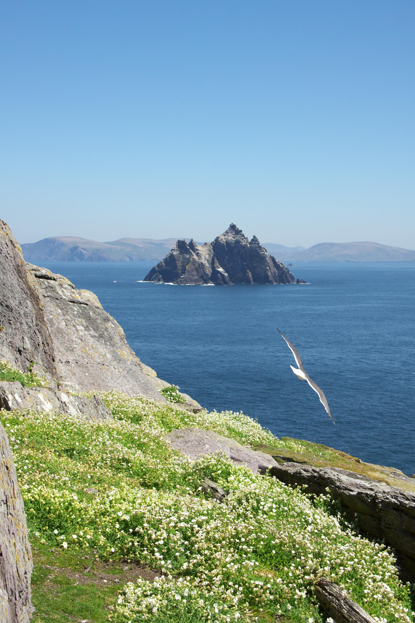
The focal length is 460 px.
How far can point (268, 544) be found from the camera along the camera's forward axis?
995 cm

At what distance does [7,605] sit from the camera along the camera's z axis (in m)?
6.32

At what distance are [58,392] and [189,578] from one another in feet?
35.3

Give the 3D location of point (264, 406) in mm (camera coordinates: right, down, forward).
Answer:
(7064, 11654, 56531)

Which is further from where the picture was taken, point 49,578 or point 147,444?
point 147,444

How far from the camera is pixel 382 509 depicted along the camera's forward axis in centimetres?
1168

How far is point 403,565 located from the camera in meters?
11.0

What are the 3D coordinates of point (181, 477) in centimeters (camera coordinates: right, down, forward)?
(-76, 479, 1326)

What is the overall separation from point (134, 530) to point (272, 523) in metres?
3.16

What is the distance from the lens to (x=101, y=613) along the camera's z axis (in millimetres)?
7496

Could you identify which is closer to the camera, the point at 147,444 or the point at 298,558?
the point at 298,558

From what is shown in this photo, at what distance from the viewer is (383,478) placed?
2109cm

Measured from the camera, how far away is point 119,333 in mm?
29531

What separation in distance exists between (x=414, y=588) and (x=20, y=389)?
12.9 m

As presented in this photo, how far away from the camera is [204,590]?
8039mm

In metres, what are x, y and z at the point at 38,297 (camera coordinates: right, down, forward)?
(-7.91, -0.66, 21.44)

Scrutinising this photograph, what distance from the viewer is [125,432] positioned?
16.4 meters

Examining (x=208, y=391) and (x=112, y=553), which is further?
(x=208, y=391)

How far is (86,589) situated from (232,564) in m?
2.69

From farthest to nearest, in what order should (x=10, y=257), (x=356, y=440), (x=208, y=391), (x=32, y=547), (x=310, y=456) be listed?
(x=208, y=391) > (x=356, y=440) > (x=310, y=456) > (x=10, y=257) > (x=32, y=547)

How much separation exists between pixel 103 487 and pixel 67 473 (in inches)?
40.0

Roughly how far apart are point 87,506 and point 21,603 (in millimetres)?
3365

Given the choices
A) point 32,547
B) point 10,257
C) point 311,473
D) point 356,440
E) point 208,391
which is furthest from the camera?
point 208,391
